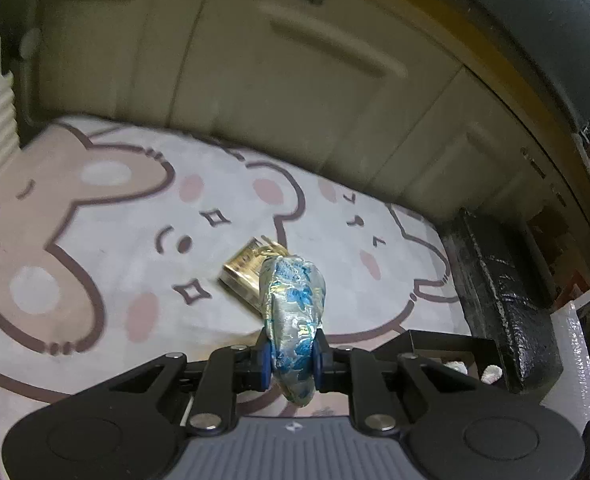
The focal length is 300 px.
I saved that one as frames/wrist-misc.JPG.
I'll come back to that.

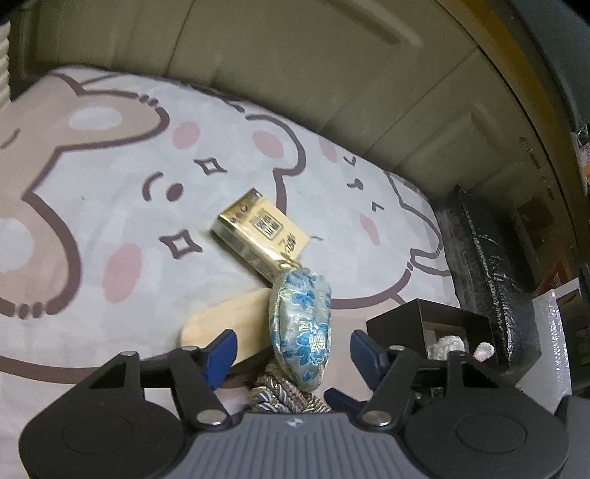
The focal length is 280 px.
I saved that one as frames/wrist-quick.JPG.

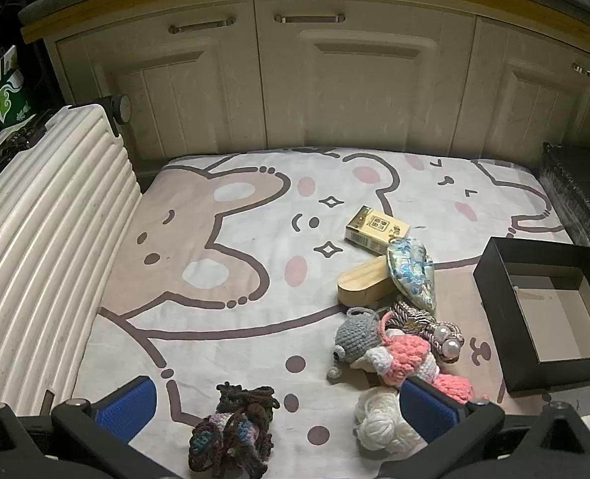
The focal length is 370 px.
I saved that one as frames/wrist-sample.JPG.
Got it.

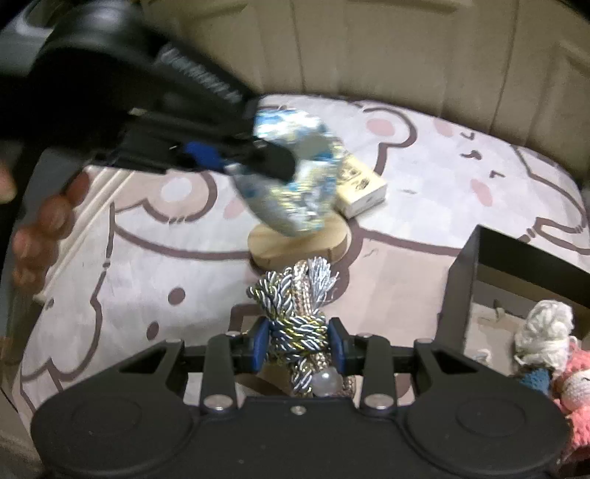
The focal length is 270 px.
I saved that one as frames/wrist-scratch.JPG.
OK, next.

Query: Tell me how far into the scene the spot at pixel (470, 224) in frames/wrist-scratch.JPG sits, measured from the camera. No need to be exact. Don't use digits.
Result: Twenty-six centimetres
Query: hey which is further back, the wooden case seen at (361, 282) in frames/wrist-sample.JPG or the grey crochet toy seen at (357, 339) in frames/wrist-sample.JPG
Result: The wooden case
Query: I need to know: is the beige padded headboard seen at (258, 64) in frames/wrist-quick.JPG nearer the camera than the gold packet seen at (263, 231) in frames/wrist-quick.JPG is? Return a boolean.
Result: False
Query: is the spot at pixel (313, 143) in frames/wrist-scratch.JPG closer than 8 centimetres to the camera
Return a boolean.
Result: False
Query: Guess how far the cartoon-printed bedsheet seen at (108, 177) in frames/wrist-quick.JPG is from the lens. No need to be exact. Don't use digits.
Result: Twenty-two centimetres
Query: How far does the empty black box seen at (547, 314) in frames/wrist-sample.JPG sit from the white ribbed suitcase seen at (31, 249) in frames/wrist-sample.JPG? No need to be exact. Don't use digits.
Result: Sixty-five centimetres
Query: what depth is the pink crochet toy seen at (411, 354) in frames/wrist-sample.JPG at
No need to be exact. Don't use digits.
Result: Thirty-one centimetres
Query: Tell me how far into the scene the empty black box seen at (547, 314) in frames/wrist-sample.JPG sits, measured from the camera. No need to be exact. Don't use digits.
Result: Forty-one centimetres
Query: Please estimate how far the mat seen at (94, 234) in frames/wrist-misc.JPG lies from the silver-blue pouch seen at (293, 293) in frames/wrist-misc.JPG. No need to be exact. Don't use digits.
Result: Twenty-four centimetres
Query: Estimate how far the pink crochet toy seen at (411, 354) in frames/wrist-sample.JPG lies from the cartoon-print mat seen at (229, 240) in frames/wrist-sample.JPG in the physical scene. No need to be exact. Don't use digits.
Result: Thirty centimetres
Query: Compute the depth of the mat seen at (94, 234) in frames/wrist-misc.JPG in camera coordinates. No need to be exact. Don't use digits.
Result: Twenty-six centimetres
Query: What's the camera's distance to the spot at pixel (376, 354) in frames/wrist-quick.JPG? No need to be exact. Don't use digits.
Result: Ten centimetres
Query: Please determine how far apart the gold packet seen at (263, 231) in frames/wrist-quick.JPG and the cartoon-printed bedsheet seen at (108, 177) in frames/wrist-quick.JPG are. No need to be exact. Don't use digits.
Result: Sixteen centimetres
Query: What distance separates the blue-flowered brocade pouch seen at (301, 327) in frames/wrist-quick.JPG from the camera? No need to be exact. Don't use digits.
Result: Seventeen centimetres
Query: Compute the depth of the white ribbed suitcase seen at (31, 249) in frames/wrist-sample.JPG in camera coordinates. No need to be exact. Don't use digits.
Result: Thirty-three centimetres
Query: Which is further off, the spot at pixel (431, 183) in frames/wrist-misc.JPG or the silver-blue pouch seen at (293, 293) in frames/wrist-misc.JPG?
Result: The spot at pixel (431, 183) in frames/wrist-misc.JPG
